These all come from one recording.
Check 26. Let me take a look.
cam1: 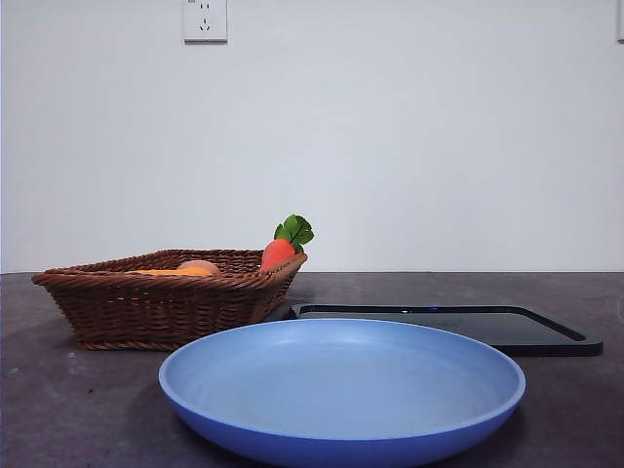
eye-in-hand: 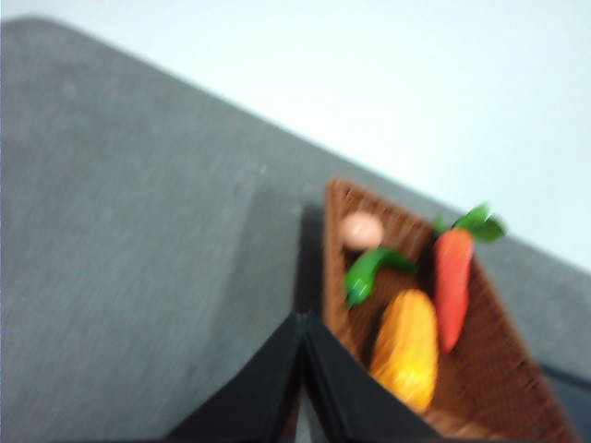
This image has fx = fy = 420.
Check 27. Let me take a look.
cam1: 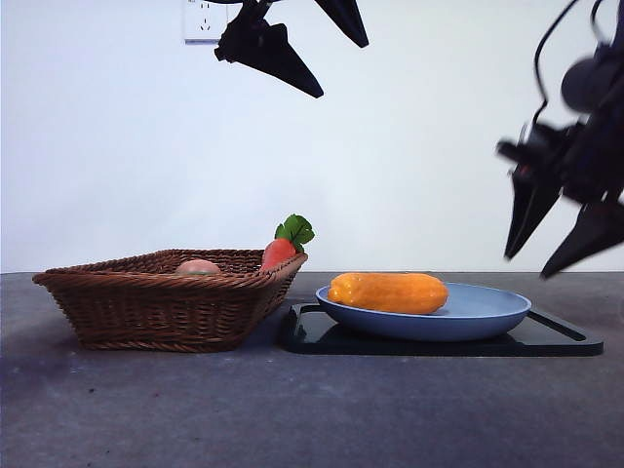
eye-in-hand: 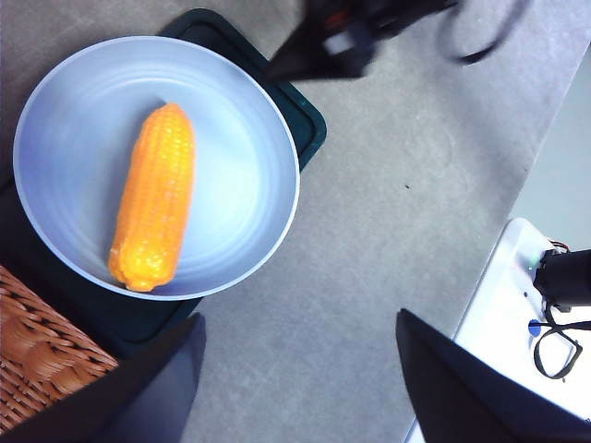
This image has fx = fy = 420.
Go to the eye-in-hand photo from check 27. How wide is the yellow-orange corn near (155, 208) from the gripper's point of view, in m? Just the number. 0.044
